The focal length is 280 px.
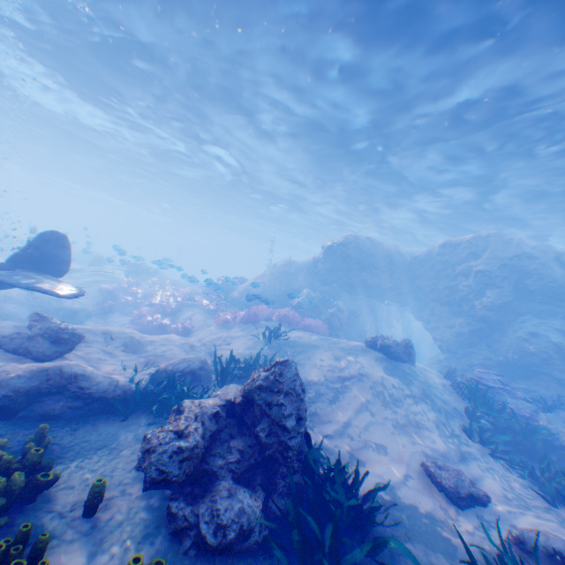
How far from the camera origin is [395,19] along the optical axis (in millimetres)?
8898

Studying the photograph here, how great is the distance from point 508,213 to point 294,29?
17842 millimetres

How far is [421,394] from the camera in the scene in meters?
9.48

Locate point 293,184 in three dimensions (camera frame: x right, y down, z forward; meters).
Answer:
(0.92, -8.18, 23.48)

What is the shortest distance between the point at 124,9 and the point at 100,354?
518 inches

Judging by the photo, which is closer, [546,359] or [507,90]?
[507,90]

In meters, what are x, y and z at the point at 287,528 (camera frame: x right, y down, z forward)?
(0.07, 3.74, 4.30)

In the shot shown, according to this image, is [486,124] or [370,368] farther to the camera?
[486,124]

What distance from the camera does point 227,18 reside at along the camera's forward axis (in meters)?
10.4

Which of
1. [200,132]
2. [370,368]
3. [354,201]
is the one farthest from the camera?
[354,201]

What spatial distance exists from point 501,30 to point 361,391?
38.2ft

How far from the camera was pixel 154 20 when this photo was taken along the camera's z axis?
11.2 metres

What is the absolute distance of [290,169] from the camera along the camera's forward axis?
20906mm

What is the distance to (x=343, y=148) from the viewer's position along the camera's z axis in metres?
16.6

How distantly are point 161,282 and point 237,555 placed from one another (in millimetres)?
24631

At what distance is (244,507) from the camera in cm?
398

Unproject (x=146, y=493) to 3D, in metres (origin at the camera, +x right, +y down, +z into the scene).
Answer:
(-2.07, 3.19, 4.28)

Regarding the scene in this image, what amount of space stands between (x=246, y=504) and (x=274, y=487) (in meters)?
0.79

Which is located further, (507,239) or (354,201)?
(354,201)

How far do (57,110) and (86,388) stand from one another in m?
25.3

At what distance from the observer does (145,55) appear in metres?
13.2

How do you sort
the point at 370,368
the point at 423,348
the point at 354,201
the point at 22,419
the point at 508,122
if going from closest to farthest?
the point at 22,419
the point at 370,368
the point at 508,122
the point at 354,201
the point at 423,348

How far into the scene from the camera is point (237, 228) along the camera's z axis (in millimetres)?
47469
